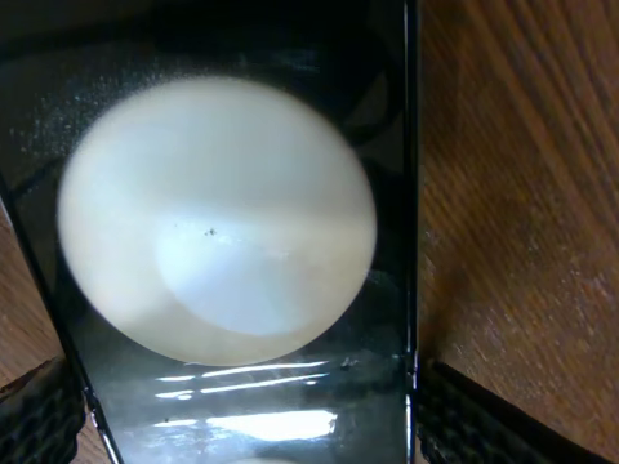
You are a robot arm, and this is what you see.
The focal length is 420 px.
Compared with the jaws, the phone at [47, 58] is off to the left.
